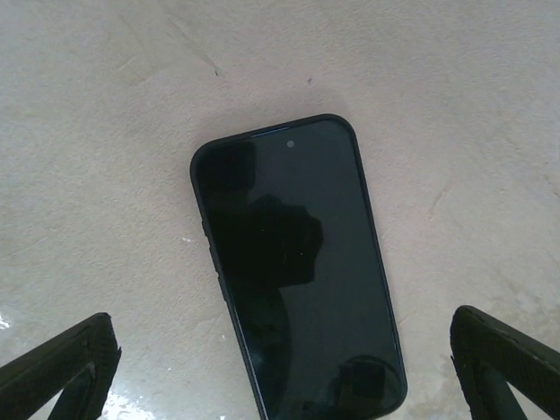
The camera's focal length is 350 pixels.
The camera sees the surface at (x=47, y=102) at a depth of 5.6 in.
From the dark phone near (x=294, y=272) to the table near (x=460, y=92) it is 4.8 in.
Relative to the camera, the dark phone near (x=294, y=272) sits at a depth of 6.3 in.
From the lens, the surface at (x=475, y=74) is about 6.9 in away.
